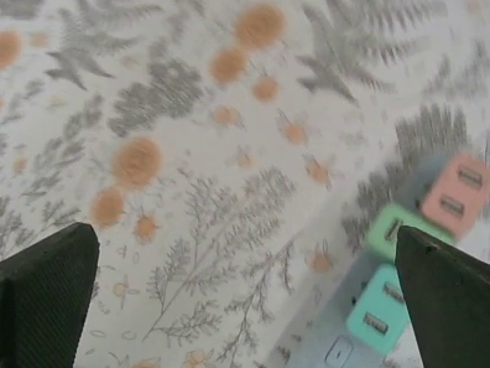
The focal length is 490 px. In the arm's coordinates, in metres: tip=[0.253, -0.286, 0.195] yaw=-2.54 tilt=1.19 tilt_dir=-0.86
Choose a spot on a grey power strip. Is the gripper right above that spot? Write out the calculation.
Grey power strip: pixel (332, 367)
Spot straight below the gripper: (324, 284)
Error right in the picture ≈ 0.006 m
Error up in the picture ≈ -0.050 m
Picture right, in the arm's axes = (cos(yaw), sin(yaw)) = (cos(-2.54), sin(-2.54)) = (-0.824, -0.566)
Picture up, in the arm's axes = (-sin(yaw), cos(yaw)) = (0.566, -0.824)
Move = error right · picture right + error up · picture up = 0.006 · (-0.824, -0.566) + (-0.050) · (0.566, -0.824) = (-0.033, 0.038) m
New position = tip + move = (0.253, -0.286) + (-0.033, 0.038) = (0.220, -0.248) m
Length of the move = √((-0.033)² + 0.038²) = 0.050 m
Lined up (within 0.02 m)? 0.050 ≥ 0.02, so no
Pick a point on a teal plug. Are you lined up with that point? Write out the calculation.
Teal plug: pixel (378, 320)
Spot straight below the gripper: (324, 284)
Error right in the picture ≈ 0.035 m
Error up in the picture ≈ -0.024 m
Picture right, in the arm's axes = (cos(yaw), sin(yaw)) = (cos(-2.54), sin(-2.54)) = (-0.824, -0.566)
Picture up, in the arm's axes = (-sin(yaw), cos(yaw)) = (0.566, -0.824)
Move = error right · picture right + error up · picture up = 0.035 · (-0.824, -0.566) + (-0.024) · (0.566, -0.824) = (-0.042, 0.000) m
New position = tip + move = (0.253, -0.286) + (-0.042, 0.000) = (0.211, -0.286) m
Length of the move = √((-0.042)² + 0.000²) = 0.042 m
Lined up (within 0.02 m)? 0.042 ≥ 0.02, so no
